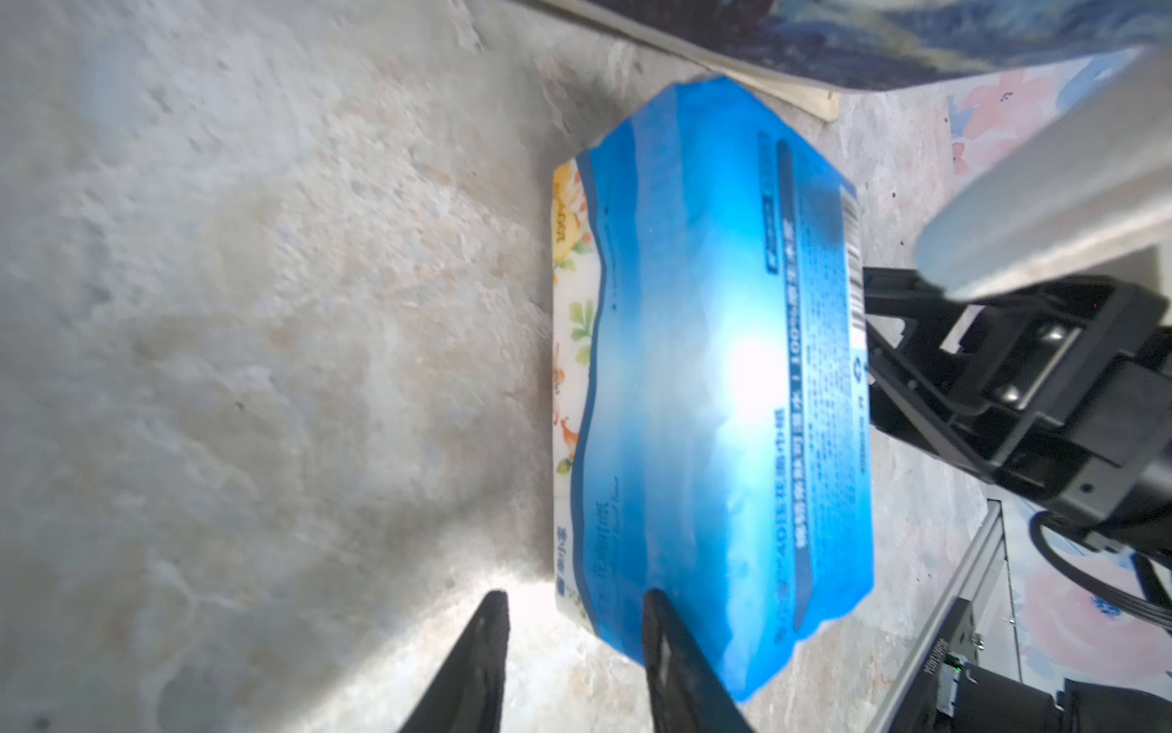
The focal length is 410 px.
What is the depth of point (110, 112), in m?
0.09
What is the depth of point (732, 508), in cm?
9.1
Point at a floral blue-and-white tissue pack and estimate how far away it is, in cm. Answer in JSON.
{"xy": [714, 418], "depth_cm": 9.3}
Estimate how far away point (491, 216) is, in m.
0.13
